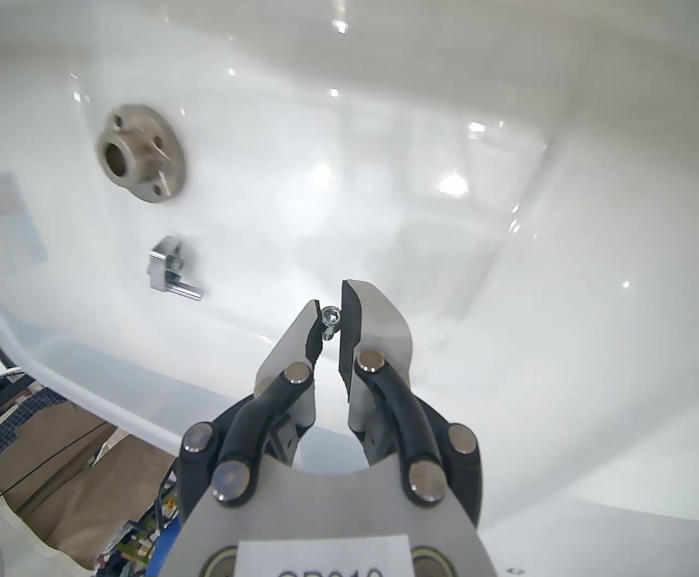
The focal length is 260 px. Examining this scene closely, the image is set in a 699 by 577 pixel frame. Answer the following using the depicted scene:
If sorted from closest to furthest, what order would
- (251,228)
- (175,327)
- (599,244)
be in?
(599,244), (251,228), (175,327)

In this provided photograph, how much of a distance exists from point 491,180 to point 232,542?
0.154m

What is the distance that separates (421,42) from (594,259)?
0.129 meters

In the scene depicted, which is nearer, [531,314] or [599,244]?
[599,244]

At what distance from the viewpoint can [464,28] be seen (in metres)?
0.097

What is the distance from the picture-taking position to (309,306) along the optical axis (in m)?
0.120

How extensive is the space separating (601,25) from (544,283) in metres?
0.112

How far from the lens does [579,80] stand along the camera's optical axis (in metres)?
0.094

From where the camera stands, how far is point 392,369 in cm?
8.4

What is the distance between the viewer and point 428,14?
0.320 feet

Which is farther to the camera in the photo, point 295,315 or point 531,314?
point 295,315

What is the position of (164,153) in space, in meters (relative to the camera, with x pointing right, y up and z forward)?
(-0.106, 0.079, 0.152)

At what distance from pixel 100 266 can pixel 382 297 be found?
0.964ft

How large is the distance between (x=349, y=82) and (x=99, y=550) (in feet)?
2.935

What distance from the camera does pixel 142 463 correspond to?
0.600 m

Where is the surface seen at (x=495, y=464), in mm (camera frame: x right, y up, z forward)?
(132, -155, 218)

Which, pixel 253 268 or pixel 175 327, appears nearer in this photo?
pixel 253 268

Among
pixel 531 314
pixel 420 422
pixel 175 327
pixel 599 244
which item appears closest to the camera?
pixel 420 422

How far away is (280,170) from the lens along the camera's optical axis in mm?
151

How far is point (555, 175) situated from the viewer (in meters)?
0.112

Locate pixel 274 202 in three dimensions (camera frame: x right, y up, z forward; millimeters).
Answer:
(-43, 51, 163)

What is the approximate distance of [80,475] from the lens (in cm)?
53.4

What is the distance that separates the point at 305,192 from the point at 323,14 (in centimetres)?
8.1
